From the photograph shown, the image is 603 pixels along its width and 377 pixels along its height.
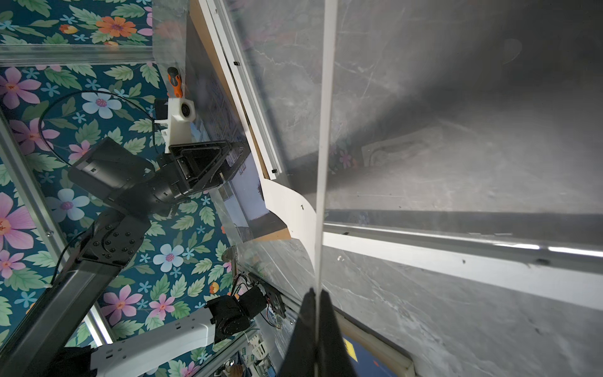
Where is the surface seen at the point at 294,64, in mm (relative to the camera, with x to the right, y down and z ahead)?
(-22, -116, 221)

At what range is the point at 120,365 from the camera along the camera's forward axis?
36.1cm

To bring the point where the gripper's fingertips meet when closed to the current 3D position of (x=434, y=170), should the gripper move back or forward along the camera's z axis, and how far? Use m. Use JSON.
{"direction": "forward", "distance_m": 0.058}

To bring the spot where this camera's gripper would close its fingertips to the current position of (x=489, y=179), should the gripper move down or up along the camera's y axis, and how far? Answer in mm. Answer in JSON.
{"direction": "up", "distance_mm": 52}

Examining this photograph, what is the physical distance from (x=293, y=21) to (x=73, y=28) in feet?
2.505

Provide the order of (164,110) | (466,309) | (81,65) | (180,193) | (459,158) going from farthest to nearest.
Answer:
(81,65), (164,110), (180,193), (466,309), (459,158)

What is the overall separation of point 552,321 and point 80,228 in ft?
3.204

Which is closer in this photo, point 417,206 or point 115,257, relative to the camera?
point 417,206

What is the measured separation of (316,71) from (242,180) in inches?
11.88

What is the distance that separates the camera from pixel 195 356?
755 mm

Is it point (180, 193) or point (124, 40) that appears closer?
point (180, 193)

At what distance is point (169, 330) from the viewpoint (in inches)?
17.19

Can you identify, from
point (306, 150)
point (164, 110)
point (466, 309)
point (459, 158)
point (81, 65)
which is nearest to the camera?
point (459, 158)

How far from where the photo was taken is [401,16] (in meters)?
0.136

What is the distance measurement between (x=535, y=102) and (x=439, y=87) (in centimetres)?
4.6

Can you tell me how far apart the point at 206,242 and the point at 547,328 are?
89.4 cm

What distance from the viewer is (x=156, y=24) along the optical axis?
22.42 inches

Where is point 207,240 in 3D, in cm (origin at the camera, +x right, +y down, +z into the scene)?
(-41.7, 21.2, 81.5)

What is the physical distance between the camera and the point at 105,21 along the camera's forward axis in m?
0.574

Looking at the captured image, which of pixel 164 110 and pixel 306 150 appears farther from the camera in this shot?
pixel 164 110

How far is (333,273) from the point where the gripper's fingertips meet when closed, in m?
0.220

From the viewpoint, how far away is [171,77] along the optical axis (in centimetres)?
52.3

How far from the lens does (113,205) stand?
29.9 cm

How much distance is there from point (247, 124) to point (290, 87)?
0.100 m

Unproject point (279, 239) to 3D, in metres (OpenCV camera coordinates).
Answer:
(-0.066, 0.101, 0.398)

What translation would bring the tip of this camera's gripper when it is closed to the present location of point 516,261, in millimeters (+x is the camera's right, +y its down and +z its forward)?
(116, -8, 26)

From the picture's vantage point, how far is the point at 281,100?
0.258 metres
